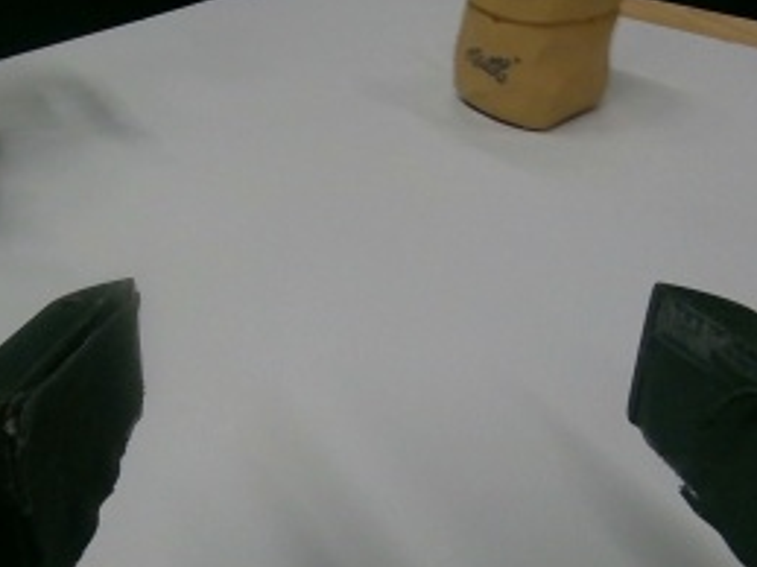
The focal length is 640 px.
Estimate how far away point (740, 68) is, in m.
0.372
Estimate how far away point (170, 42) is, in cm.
53.1
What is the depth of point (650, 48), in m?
0.409
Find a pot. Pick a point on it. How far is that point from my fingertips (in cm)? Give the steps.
Where the fingertips would meet: pixel (373, 325), depth: about 11.2 cm
Pot: pixel (539, 33), depth: about 31.1 cm
Forward = object depth - fingertip depth = 31.1 - 11.2 = 19.9 cm
Right of the fingertips: about 9.7 cm
Down from the fingertips: about -13.2 cm
Total distance = sqrt(forward^2 + right^2 + down^2) = sqrt(19.9^2 + 9.7^2 + (-13.2)^2) = 25.8 cm
